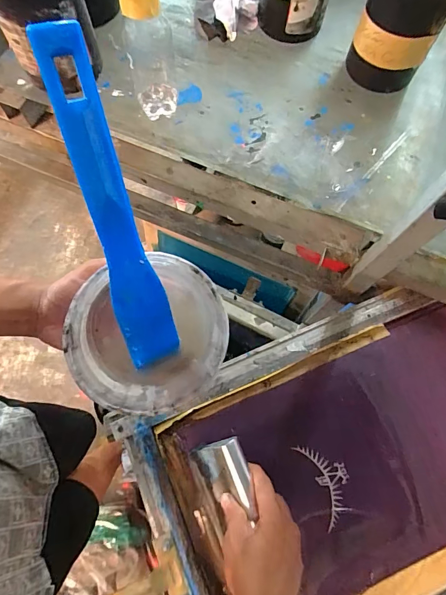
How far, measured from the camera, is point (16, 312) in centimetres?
35.7

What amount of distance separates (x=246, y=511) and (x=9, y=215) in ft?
4.59

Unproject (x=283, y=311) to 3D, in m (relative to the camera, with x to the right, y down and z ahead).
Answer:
(0.137, 0.029, 0.846)

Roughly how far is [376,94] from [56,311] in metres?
0.53

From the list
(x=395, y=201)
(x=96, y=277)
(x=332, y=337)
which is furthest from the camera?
(x=332, y=337)

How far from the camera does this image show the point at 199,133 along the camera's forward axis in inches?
19.80

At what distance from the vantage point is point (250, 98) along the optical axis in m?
0.53

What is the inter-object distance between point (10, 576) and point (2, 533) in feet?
0.16

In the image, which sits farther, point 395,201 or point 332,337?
point 332,337

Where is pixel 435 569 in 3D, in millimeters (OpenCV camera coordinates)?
(274, 347, 503)

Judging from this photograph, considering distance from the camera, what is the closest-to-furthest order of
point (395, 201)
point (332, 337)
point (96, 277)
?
1. point (96, 277)
2. point (395, 201)
3. point (332, 337)

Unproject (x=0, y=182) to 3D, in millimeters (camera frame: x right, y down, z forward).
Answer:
(-864, -450, 1448)

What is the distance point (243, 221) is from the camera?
0.55m

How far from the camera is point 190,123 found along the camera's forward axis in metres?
0.51

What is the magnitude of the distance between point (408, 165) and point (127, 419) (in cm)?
52.0

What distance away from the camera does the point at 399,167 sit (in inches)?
19.61

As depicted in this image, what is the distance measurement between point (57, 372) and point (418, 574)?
109.5 cm

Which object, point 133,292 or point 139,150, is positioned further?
point 139,150

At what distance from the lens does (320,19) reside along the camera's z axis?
53.8 cm

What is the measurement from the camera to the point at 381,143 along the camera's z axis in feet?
1.65

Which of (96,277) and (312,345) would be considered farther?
(312,345)

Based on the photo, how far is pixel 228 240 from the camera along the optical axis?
59.2 cm

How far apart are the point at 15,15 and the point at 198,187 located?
0.929 feet
